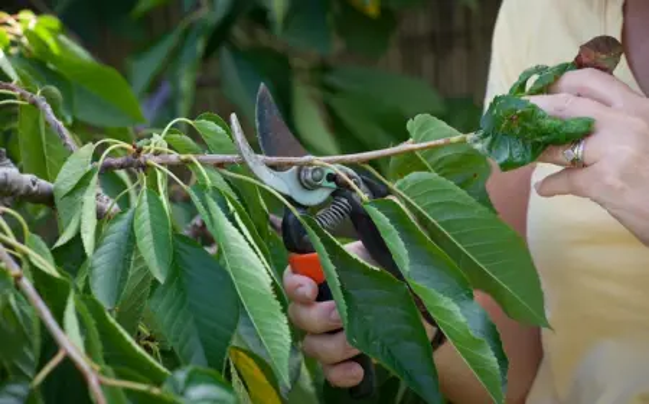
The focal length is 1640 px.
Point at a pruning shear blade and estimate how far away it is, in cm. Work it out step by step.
Position in the image: (274, 176)
Edges: (230, 119), (319, 204)
Size in the image = sqrt((319 - 230)^2 + (204 - 119)^2) = 123 px
Real size ≈ 7.9 cm
Depth = focal length * real size / size in the image = 1640 * 7.9 / 123 = 105.3 cm
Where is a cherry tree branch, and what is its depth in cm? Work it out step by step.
Position in the image: (273, 160)
Edges: (103, 163), (466, 137)
Size in the image = sqrt((466 - 103)^2 + (163 - 137)^2) = 364 px
Real size ≈ 22.7 cm
Depth = focal length * real size / size in the image = 1640 * 22.7 / 364 = 102.3 cm
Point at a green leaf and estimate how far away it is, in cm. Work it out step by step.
Position in the image: (248, 280)
Edges: (202, 186), (289, 381)
Size in the image = sqrt((289 - 202)^2 + (381 - 186)^2) = 214 px
Real size ≈ 12.1 cm
Depth = focal length * real size / size in the image = 1640 * 12.1 / 214 = 92.7 cm
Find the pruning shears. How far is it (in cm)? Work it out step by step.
Position in the image: (313, 196)
Edges: (258, 90), (374, 390)
Size in the image = sqrt((374 - 258)^2 + (390 - 90)^2) = 322 px
Real size ≈ 21.5 cm
Depth = focal length * real size / size in the image = 1640 * 21.5 / 322 = 109.5 cm
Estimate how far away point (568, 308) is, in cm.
131.8
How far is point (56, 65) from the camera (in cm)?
133.4
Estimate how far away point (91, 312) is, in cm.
86.9
